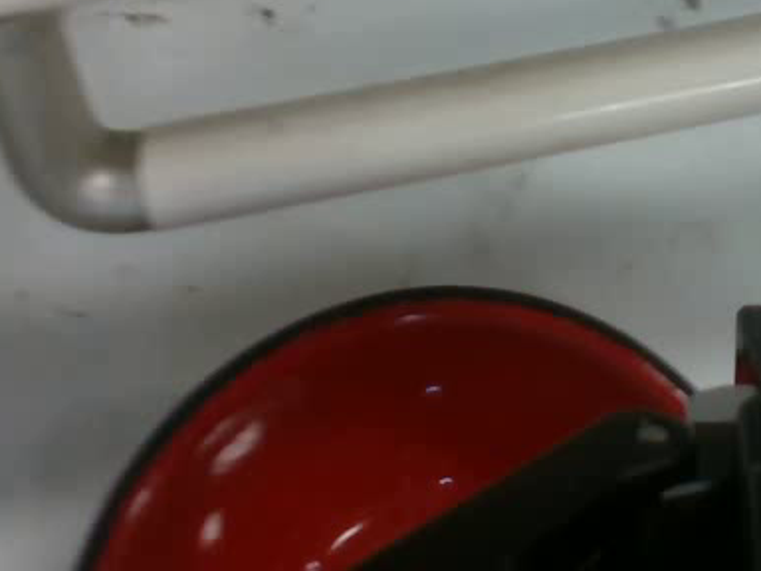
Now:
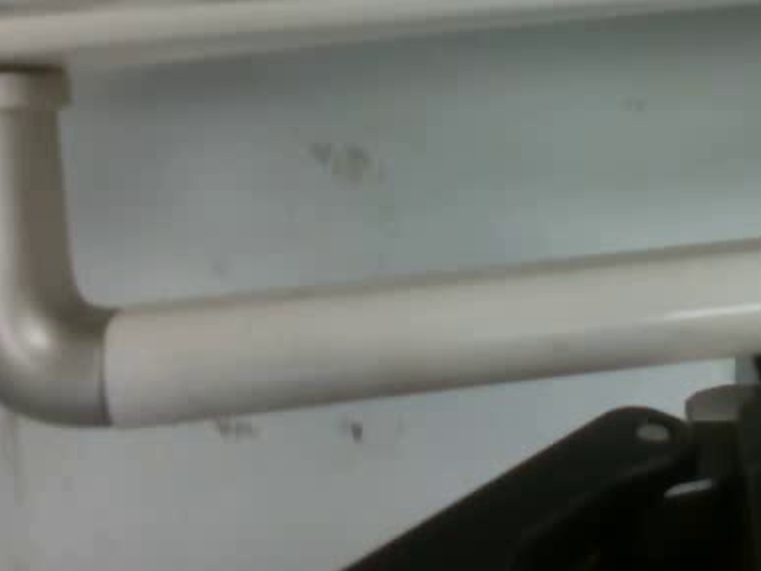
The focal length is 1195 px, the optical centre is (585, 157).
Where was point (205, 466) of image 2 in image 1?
[116, 51]
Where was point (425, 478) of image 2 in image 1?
[337, 48]
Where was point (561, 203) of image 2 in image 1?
out of view
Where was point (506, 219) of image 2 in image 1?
out of view
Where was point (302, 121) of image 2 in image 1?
out of view
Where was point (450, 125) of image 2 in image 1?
out of view
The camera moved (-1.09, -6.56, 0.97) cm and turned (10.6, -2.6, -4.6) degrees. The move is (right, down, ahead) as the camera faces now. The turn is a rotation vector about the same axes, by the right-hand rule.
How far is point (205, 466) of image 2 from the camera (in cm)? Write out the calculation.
Match in image 1: (116, 51)
Lens distortion: small
Corrected for the turn = (116, 51) rotated by (-10.6, 2.6, 4.6) degrees = (179, 238)
Shift in y = 238 - 466 = -228 px
Pixels from centre = 238 - 157 = 81 px
Depth = (focal length * move down - pixels from centre * move ahead) / shift = (1195 * (-6.56) - 81 * 0.97) / (-228) = (-7839.2 - 78.57) / (-228) = -7917.77 / (-228) = 34.7 cm
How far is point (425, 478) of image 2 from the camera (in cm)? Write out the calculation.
Match in image 1: (337, 48)
Lens distortion: small
Corrected for the turn = (337, 48) rotated by (-10.6, 2.6, 4.6) degrees = (394, 252)
Shift in y = 252 - 478 = -226 px
Pixels from centre = 252 - 157 = 95 px
Depth = (focal length * move down - pixels from centre * move ahead) / shift = (1195 * (-6.56) - 95 * 0.97) / (-226) = (-7839.2 - 92.15) / (-226) = -7931.35 / (-226) = 35.1 cm
